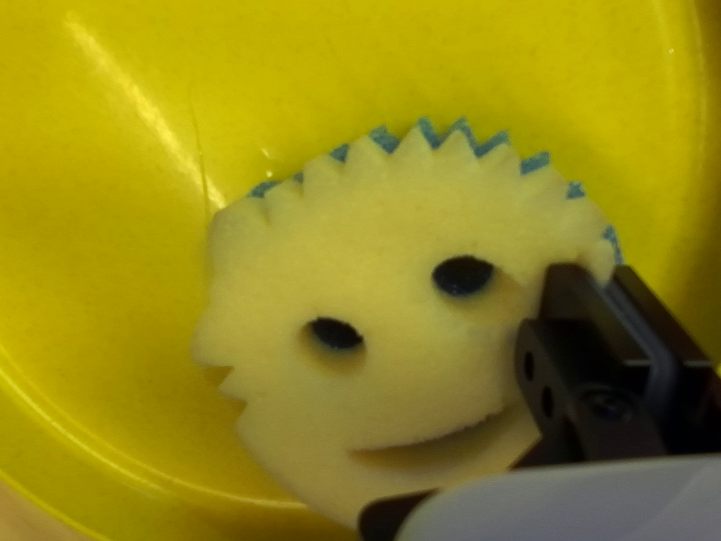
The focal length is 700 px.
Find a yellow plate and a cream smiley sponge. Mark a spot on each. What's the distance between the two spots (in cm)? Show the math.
Yellow plate: pixel (58, 95), depth ≈ 19.9 cm
Cream smiley sponge: pixel (383, 253), depth ≈ 15.5 cm
Offset across the image ≈ 10.0 cm
Depth offset = 19.9 - 15.5 = 4.4 cm
Total distance = √(offset across the image² + depth offset²) = √(10.0² + 4.4²) = 10.9 cm
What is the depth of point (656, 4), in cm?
16.8
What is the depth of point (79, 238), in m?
0.212
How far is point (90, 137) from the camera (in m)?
0.202
